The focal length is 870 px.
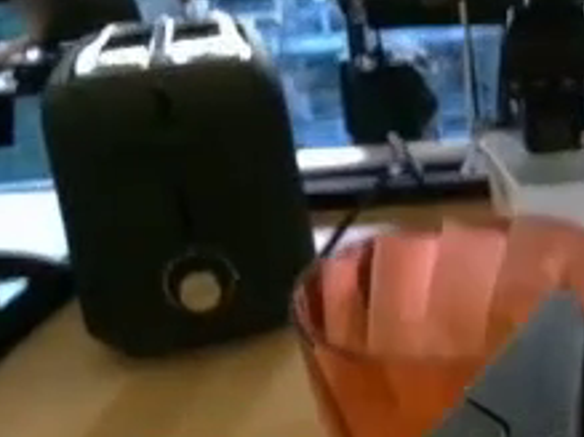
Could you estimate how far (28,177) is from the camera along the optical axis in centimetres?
370.8

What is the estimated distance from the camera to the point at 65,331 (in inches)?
24.80

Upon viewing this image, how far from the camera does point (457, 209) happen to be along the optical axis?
0.712 meters

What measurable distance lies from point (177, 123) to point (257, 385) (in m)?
0.155

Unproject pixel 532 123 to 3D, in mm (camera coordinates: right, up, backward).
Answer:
(192, 76, -673)

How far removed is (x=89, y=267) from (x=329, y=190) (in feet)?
0.896

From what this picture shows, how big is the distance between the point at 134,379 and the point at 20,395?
0.065 m

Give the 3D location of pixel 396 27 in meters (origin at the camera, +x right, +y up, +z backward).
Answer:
(0.135, 0.246, -1.106)

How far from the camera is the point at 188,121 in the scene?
0.512 m

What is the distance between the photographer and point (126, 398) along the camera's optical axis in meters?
0.533

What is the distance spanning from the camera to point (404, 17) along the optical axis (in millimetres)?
1091

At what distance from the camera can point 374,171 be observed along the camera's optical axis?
797 mm

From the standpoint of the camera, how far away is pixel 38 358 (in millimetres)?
603

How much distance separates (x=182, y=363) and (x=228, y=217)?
96 mm

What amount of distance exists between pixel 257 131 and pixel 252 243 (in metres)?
0.068

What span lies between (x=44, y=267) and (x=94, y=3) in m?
1.905

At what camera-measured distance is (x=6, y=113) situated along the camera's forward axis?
9.848ft

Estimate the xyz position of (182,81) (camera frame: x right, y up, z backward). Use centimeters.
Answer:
(-5.9, 7.8, -51.3)
